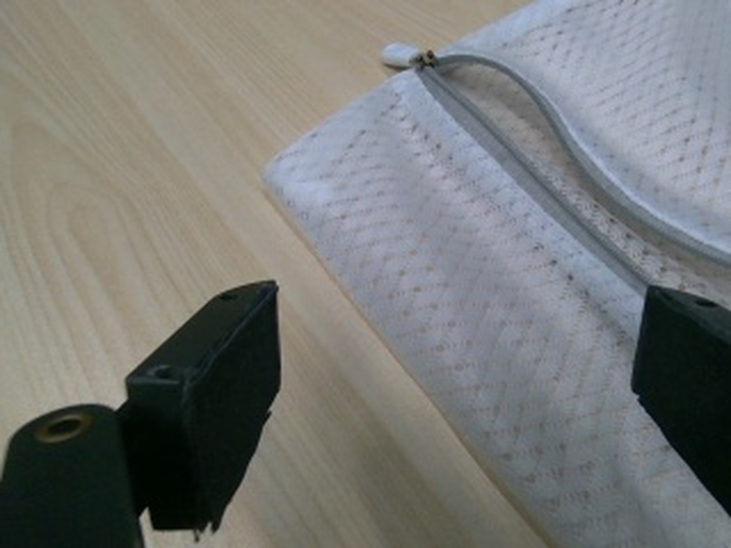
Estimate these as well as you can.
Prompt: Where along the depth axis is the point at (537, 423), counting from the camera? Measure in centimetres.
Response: approx. 11.8 cm

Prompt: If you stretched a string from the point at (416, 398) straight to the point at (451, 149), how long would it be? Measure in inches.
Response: approx. 3.2 in

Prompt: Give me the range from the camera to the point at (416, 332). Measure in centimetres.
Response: approx. 13.4 cm

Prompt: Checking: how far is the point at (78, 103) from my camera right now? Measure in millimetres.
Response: approx. 195 mm

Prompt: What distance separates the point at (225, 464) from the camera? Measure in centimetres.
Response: approx. 7.4 cm

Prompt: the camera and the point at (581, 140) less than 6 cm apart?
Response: nope

